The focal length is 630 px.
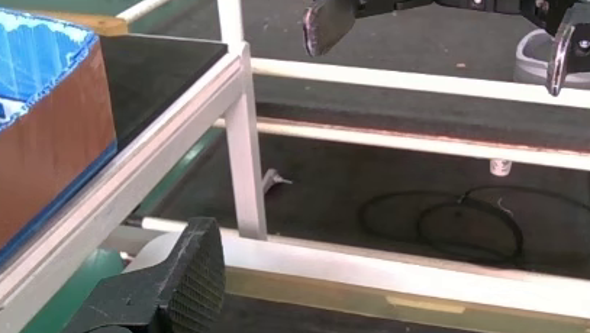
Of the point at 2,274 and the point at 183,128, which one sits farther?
the point at 183,128

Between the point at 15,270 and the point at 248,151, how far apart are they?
1.403 ft

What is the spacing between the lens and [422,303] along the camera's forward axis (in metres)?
0.63

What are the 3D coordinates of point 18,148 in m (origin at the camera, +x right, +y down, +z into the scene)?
(-0.152, -0.009, 0.376)

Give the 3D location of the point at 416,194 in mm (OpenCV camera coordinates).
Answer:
(306, 71, 1549)

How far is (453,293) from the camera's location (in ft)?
2.11

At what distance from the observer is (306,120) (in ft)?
3.67

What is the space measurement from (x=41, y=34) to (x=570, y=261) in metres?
1.18

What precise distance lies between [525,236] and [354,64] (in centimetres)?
56.7

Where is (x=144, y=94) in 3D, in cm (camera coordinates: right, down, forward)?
(-13.9, -6.7, 62.9)

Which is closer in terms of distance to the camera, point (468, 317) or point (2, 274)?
point (2, 274)

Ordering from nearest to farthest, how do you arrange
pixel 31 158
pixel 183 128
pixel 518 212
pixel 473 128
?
pixel 31 158
pixel 183 128
pixel 473 128
pixel 518 212

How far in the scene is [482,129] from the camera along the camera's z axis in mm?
1065

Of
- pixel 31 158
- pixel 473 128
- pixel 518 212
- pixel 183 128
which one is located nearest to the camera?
pixel 31 158

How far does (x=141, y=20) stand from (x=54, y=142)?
1127 mm

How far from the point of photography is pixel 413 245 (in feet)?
4.57

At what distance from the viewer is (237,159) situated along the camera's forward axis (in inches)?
32.08

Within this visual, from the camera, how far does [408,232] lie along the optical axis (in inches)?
56.18

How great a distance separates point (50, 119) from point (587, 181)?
4.863ft

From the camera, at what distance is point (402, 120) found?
1093mm

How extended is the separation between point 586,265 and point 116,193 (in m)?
1.12

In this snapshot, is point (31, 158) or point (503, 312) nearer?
point (31, 158)

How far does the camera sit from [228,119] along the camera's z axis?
2.580ft
